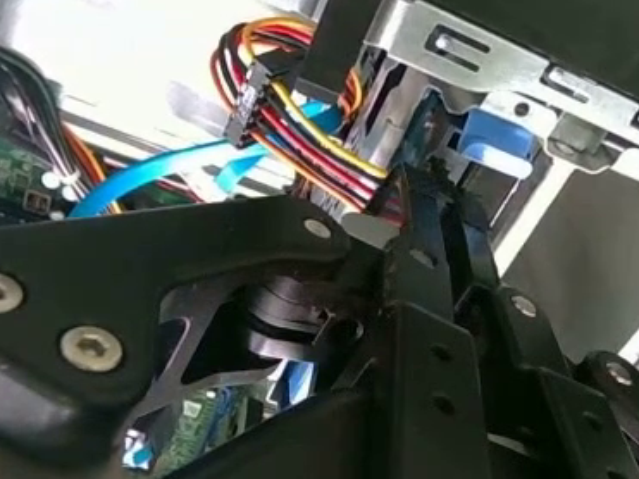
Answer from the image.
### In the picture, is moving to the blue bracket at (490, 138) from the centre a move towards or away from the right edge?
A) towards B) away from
A)

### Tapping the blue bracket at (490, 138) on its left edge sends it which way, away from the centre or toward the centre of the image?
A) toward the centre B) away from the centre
B)

